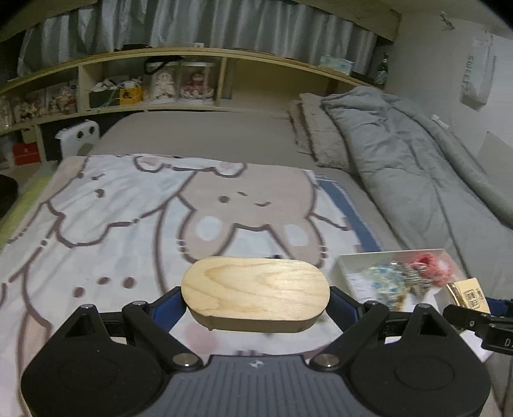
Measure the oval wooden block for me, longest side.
8.2 centimeters.
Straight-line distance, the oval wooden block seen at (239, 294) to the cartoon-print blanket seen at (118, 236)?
33.3 centimeters.
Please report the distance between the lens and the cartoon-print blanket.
36.5 centimeters.
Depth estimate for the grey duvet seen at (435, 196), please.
51.6 centimeters.
